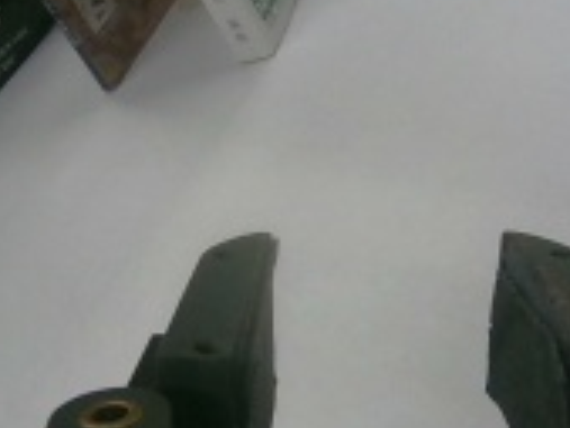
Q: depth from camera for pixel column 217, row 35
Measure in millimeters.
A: ~325 millimeters
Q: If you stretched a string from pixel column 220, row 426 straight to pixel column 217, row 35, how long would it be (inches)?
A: ~10.6 inches
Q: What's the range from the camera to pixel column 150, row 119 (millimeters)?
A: ~305 millimeters
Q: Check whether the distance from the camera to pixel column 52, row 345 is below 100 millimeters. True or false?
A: False
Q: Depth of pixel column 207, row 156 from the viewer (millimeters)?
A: ~266 millimeters
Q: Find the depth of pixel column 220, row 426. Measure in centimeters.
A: ~7.4 centimeters
